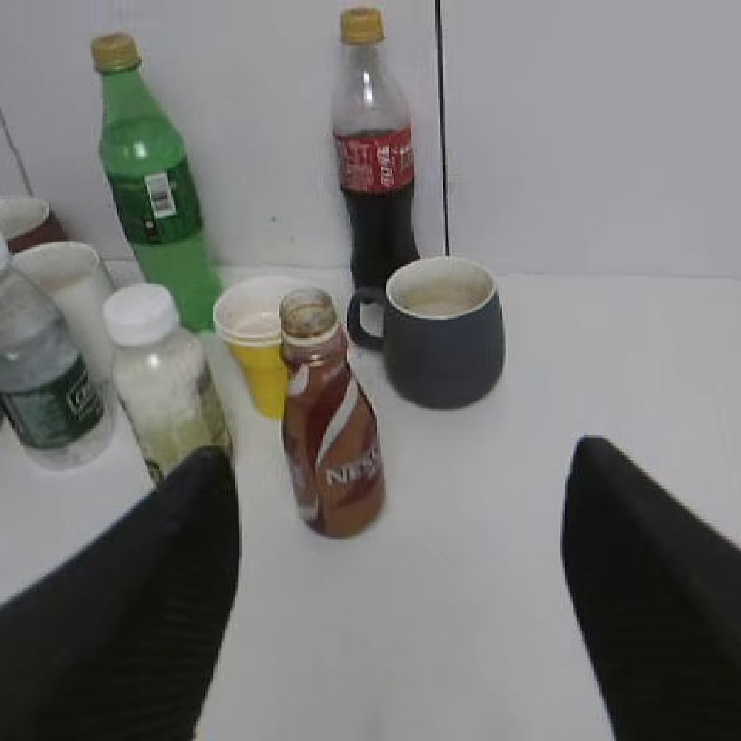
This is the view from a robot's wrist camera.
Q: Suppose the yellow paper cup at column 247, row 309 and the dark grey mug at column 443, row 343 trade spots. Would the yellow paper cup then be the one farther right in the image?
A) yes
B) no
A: A)
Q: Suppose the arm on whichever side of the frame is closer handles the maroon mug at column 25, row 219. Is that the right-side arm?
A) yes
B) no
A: B)
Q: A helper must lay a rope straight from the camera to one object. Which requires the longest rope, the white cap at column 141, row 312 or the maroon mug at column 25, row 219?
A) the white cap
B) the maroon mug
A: B)
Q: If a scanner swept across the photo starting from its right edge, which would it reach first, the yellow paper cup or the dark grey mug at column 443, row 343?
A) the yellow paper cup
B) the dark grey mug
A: B)
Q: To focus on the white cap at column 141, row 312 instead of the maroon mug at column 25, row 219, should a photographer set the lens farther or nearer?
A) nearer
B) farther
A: A)
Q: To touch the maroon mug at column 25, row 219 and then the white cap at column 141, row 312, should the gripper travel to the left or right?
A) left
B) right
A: B)
